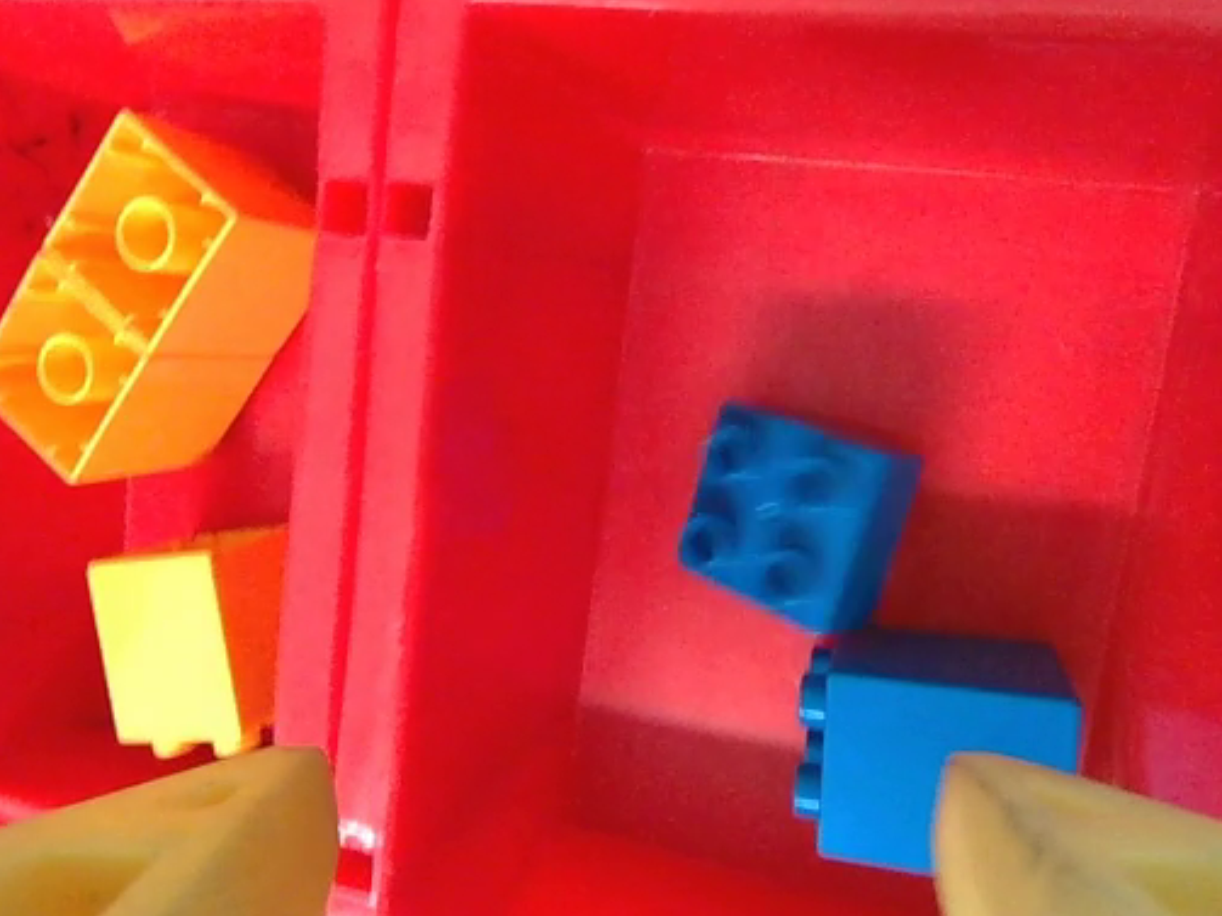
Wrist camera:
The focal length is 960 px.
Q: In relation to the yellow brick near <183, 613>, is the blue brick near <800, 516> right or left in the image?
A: right
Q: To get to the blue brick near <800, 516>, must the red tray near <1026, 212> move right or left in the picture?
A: left
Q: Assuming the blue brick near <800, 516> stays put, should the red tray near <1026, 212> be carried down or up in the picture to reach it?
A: down
